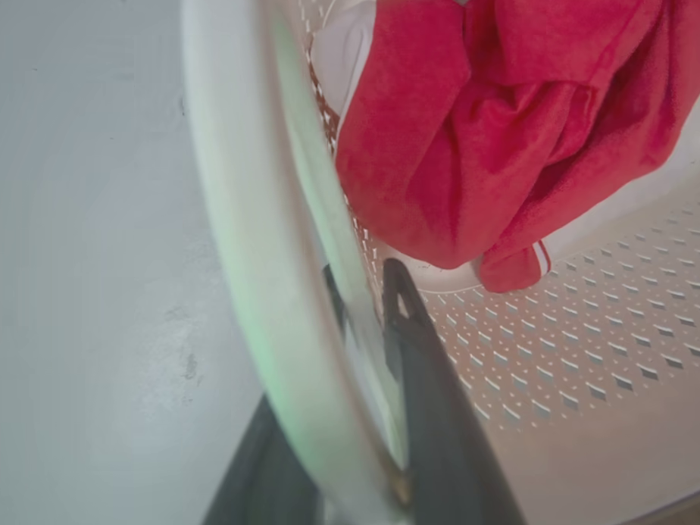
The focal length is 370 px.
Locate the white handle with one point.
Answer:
(248, 214)

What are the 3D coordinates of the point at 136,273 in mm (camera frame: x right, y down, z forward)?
(-131, 6, 236)

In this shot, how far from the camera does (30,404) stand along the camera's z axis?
0.867 feet

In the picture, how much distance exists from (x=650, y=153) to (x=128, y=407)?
1.122ft

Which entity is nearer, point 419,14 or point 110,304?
point 419,14

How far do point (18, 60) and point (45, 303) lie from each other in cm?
14.0

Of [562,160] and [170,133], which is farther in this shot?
[170,133]

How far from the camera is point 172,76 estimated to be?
0.649 ft

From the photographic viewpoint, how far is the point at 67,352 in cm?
25.2

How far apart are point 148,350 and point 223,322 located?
0.055 meters

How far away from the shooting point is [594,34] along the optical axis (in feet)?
0.419

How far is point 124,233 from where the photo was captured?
0.227 m

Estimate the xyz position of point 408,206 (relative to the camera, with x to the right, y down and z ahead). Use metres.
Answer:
(0.026, -0.024, 0.160)

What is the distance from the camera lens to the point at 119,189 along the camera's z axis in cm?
21.8

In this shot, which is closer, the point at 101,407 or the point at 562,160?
the point at 562,160

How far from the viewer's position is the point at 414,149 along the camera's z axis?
0.495ft

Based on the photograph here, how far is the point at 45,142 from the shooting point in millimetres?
206

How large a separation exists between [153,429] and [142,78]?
0.230 metres
